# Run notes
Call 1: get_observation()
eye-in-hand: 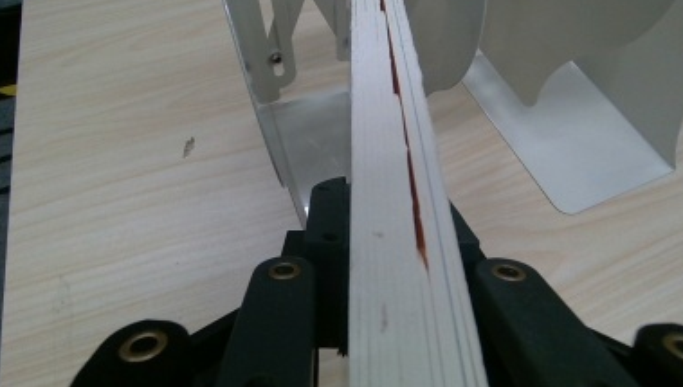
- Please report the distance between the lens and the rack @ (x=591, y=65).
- 27.5 cm.
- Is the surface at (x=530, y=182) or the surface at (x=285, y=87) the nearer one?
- The surface at (x=530, y=182).
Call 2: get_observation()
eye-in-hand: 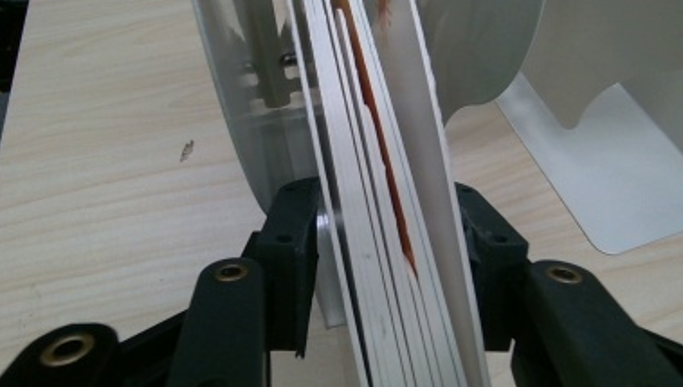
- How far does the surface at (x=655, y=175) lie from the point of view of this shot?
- 22.4 cm.
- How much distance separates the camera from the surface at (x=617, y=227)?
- 20.9 cm.
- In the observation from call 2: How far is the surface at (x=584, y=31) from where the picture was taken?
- 18.9 cm.
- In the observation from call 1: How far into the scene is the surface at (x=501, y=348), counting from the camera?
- 6.2 cm.
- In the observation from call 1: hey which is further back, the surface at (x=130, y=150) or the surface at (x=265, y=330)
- The surface at (x=130, y=150).
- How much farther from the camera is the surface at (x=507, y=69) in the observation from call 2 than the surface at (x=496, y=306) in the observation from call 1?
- 3.7 cm.
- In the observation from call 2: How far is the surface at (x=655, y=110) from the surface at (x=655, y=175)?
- 4.6 cm.
